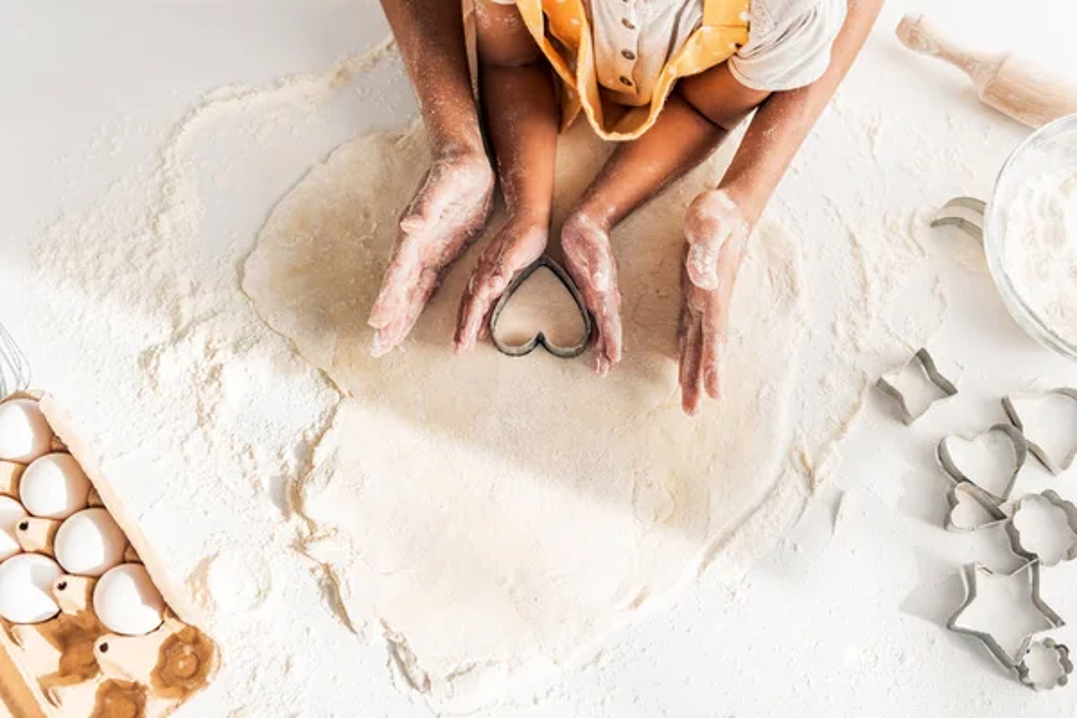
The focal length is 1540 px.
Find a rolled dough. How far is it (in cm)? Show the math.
Pixel: (519, 446)
Edges: (245, 289), (772, 532)
Size in pixels = sqrt((772 - 245)**2 + (532 - 289)**2) = 580 px
Physical size ~ 39.6 cm
Depth = focal length * physical size / size in pixels = 1540 * 39.6 / 580 = 105.1 cm
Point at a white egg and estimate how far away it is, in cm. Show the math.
Pixel: (90, 542)
Edges: (56, 557), (122, 530)
Size in pixels = sqrt((122 - 56)**2 + (557 - 530)**2) = 71 px
Physical size ~ 4.5 cm
Depth = focal length * physical size / size in pixels = 1540 * 4.5 / 71 = 97.6 cm
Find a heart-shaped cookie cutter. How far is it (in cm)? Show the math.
Pixel: (541, 334)
Edges: (530, 352), (551, 259)
Size in pixels = sqrt((551 - 530)**2 + (352 - 259)**2) = 95 px
Physical size ~ 6.6 cm
Depth = focal length * physical size / size in pixels = 1540 * 6.6 / 95 = 107.0 cm
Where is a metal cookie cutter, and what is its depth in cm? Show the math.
Pixel: (989, 638)
Edges: (966, 593), (1059, 627)
Size in pixels = sqrt((1059 - 966)**2 + (627 - 593)**2) = 99 px
Physical size ~ 6.7 cm
Depth = focal length * physical size / size in pixels = 1540 * 6.7 / 99 = 104.2 cm
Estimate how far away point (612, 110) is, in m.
1.067
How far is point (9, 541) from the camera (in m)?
0.979
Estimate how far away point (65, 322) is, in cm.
109.5
